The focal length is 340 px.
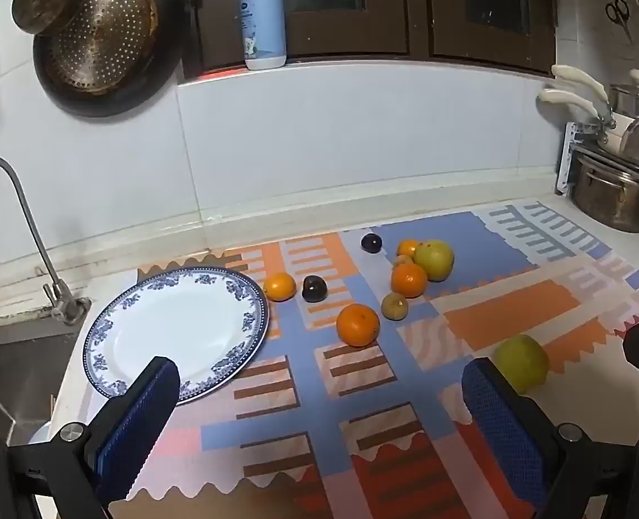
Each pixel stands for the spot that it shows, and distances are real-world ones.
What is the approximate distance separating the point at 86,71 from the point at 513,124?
68.1 cm

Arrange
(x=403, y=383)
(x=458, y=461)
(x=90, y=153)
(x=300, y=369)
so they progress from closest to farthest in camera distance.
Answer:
(x=458, y=461), (x=403, y=383), (x=300, y=369), (x=90, y=153)

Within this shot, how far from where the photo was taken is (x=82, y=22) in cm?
26.1

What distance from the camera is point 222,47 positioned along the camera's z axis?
0.424 metres

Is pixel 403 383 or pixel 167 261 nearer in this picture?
pixel 403 383

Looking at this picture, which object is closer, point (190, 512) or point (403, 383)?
point (190, 512)

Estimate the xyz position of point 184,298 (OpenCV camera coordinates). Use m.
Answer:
(-0.165, 0.047, 0.394)

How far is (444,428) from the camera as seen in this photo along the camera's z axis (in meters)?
0.233

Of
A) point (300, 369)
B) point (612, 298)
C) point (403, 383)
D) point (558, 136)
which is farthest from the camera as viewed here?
point (558, 136)

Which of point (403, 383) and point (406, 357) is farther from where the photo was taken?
point (406, 357)

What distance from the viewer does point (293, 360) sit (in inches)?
12.23

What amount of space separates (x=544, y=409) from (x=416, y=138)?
16.80 inches

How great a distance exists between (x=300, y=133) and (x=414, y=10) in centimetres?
30.5

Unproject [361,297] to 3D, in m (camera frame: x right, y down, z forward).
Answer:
(0.047, 0.042, 0.384)

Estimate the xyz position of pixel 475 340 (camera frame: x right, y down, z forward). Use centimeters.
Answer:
(15.4, 8.0, 30.9)

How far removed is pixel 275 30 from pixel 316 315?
0.371 metres

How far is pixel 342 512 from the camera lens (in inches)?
7.26

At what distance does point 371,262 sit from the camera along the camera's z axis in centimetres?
44.0

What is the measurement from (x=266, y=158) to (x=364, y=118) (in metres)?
0.155

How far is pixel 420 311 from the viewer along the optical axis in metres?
0.354

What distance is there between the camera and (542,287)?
0.366 m

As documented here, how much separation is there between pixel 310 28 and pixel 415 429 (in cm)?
53.5

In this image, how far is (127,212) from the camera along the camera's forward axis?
44.8 cm
